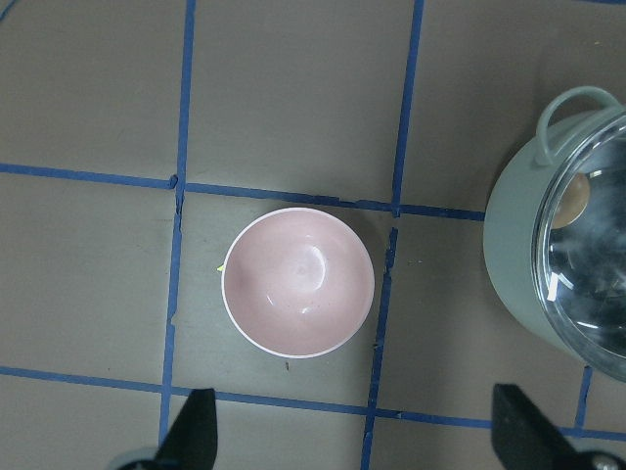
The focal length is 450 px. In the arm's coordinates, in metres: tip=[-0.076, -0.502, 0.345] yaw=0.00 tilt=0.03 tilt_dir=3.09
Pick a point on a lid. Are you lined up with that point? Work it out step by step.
Lid: pixel (579, 244)
Spot straight below the gripper: (336, 258)
Offset right in the image ≈ 0.246 m
Offset up in the image ≈ 0.015 m
Image right, in the arm's axes = (cos(yaw), sin(yaw)) = (cos(0.00), sin(0.00)) = (1.000, 0.000)
Image up, in the arm's axes = (-sin(yaw), cos(yaw)) = (0.000, 1.000)
Move = offset right × image right + offset up × image up = 0.246 × (1.000, 0.000) + 0.015 × (0.000, 1.000) = (0.246, 0.015) m
New position = tip + move = (-0.076, -0.502) + (0.246, 0.015) = (0.170, -0.487) m
Distance to move = √(0.246² + 0.015²) = 0.246 m
Lined up (within 0.02 m)? 0.246 ≥ 0.02, so no
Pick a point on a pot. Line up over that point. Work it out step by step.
Pot: pixel (533, 217)
Spot straight below the gripper: (336, 258)
Offset right in the image ≈ 0.165 m
Offset up in the image ≈ 0.048 m
Image right, in the arm's axes = (cos(yaw), sin(yaw)) = (cos(0.00), sin(0.00)) = (1.000, 0.000)
Image up, in the arm's axes = (-sin(yaw), cos(yaw)) = (0.000, 1.000)
Move = offset right × image right + offset up × image up = 0.165 × (1.000, 0.000) + 0.048 × (0.000, 1.000) = (0.165, 0.048) m
New position = tip + move = (-0.076, -0.502) + (0.165, 0.048) = (0.089, -0.454) m
Distance to move = √(0.165² + 0.048²) = 0.172 m
Lined up before the move (within 0.02 m)? 0.172 ≥ 0.02, so no
